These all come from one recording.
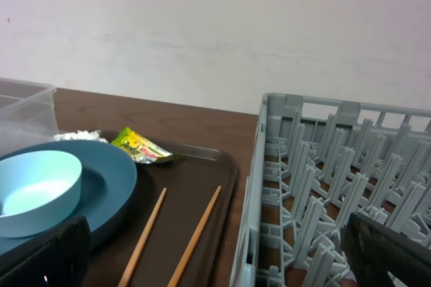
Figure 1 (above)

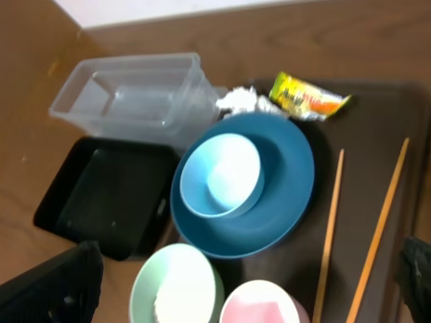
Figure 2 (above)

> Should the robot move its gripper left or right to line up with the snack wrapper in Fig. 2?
right
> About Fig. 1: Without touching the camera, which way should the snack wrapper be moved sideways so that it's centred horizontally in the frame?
right
